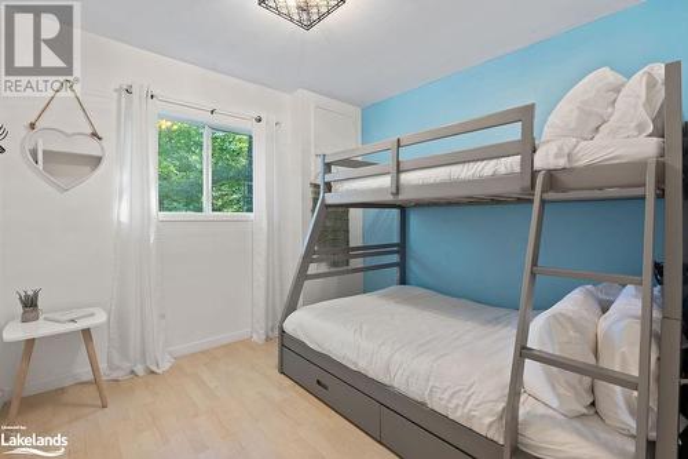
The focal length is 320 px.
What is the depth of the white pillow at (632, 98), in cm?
137.8
